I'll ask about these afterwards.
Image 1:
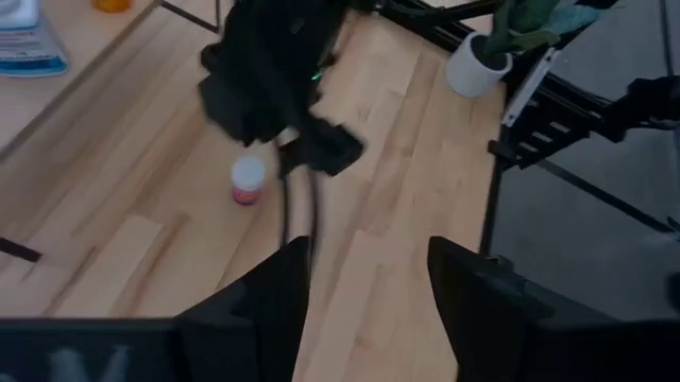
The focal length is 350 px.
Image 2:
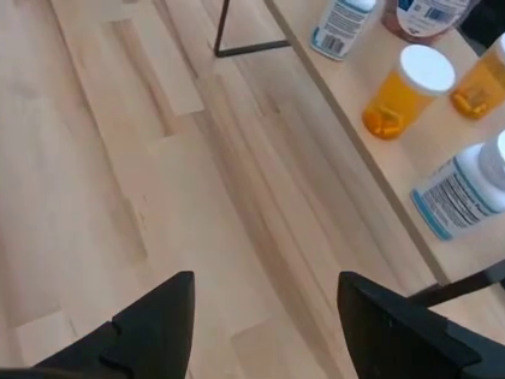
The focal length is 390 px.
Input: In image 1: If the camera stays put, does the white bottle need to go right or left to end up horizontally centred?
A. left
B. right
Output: B
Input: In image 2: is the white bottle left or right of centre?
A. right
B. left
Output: A
